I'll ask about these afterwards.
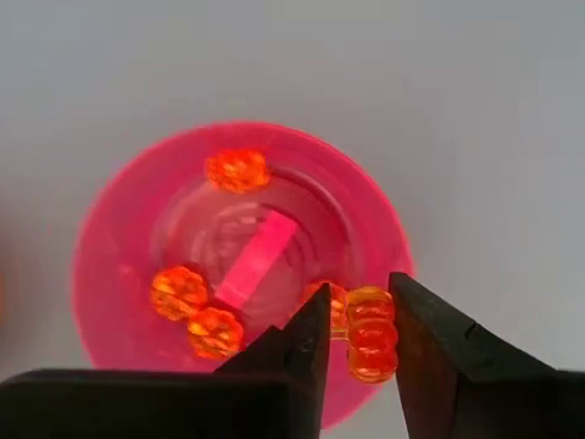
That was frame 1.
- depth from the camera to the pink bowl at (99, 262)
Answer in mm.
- ~147 millimeters
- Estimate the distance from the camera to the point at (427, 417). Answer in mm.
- ~65 millimeters
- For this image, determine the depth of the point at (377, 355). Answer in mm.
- ~86 millimeters
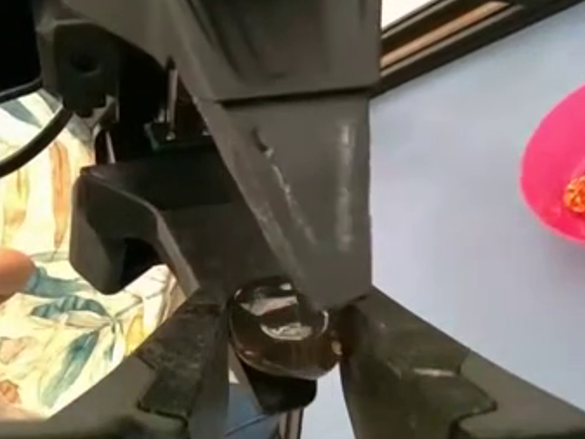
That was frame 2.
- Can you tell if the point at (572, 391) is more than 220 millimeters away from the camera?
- yes
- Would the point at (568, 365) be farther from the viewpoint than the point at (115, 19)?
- yes
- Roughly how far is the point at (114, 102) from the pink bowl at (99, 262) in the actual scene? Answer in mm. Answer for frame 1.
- ~70 millimeters
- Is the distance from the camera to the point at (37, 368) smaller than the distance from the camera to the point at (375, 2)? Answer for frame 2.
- no
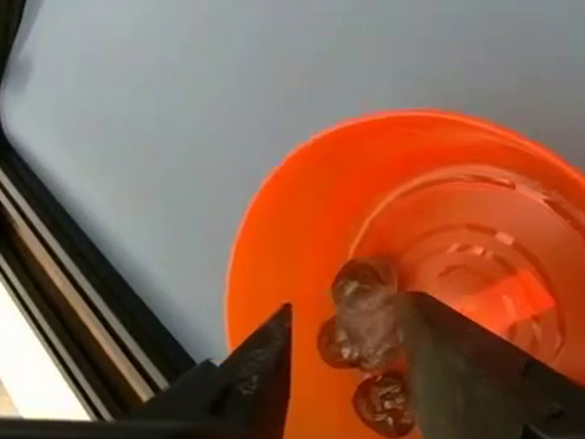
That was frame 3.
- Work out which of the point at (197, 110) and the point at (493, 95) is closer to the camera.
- the point at (493, 95)
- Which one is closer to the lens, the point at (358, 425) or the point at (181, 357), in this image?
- the point at (358, 425)
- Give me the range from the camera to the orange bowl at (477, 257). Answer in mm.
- ~158 millimeters
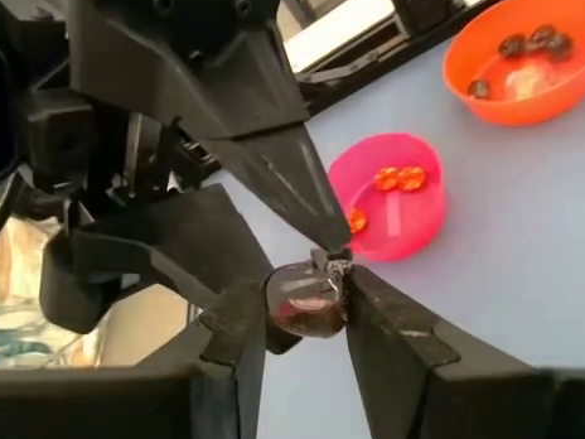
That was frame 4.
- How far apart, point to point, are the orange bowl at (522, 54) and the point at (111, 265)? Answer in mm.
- ~399 millimeters
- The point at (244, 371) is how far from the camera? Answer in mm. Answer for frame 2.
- ~96 millimeters
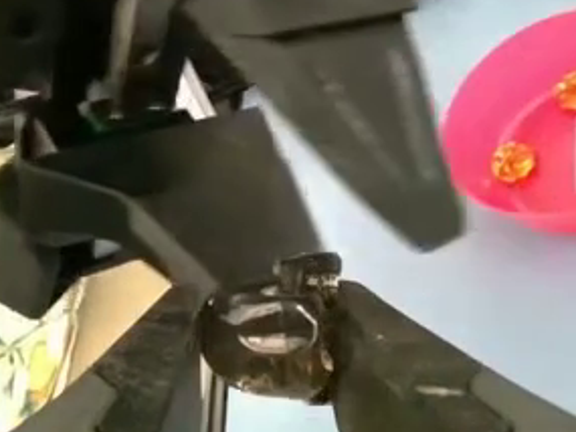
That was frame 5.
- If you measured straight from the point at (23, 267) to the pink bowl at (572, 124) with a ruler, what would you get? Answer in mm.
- ~315 millimeters
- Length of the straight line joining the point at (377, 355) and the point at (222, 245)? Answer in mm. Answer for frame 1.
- ~108 millimeters
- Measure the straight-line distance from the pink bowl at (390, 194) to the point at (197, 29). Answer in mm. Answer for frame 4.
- ~317 millimeters
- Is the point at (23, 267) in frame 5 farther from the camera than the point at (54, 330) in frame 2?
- no
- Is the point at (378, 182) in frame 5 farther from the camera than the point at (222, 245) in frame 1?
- no
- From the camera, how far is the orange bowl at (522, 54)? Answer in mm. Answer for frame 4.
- ~379 millimeters
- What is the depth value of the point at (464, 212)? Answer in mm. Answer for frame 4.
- ~348 millimeters
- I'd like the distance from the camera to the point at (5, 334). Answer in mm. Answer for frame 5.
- ~1987 millimeters
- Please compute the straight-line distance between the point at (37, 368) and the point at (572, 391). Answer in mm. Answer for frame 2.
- ~2003 millimeters
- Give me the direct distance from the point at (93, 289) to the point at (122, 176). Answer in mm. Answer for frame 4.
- ~47 millimeters
